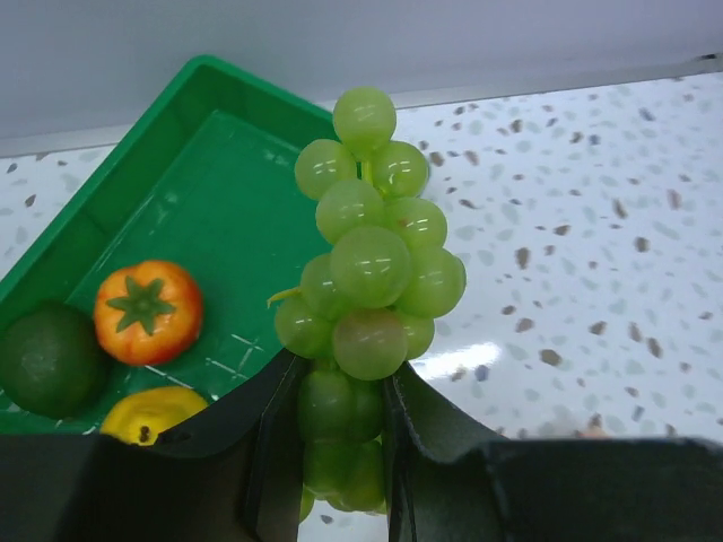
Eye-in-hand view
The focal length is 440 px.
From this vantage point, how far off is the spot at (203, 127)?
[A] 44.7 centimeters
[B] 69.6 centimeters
A
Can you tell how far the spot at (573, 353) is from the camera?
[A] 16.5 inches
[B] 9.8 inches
A
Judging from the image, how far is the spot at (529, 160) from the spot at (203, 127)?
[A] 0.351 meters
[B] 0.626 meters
A
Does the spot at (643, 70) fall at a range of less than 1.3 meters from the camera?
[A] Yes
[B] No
A
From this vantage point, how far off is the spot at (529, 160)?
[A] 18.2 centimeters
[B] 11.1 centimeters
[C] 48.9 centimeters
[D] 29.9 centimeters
C
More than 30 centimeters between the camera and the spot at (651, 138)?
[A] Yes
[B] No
A
